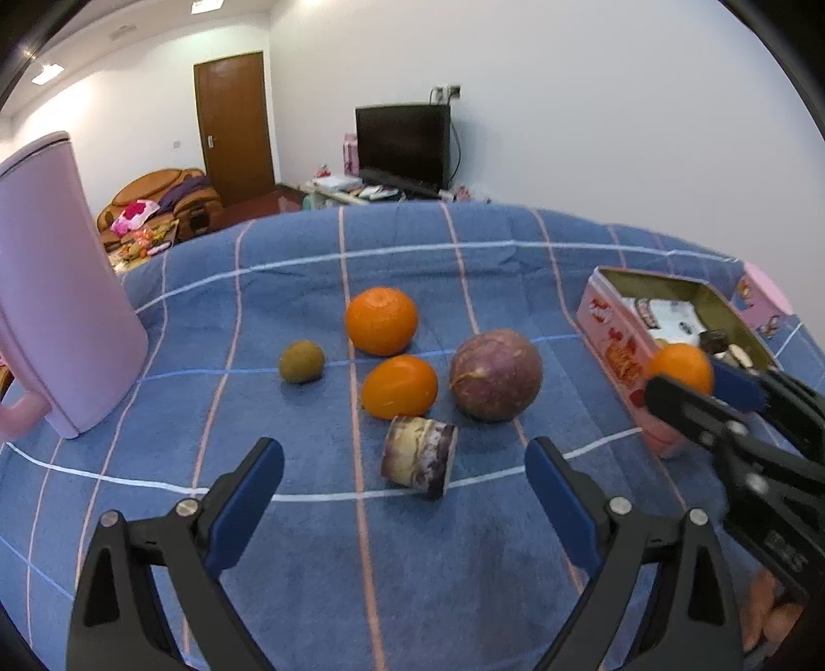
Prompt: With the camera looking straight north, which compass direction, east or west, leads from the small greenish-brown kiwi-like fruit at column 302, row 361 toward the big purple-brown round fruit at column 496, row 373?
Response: East

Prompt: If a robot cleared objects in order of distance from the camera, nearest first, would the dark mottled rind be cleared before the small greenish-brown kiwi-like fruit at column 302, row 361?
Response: Yes

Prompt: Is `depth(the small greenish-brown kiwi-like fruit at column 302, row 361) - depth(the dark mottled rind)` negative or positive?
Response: Positive

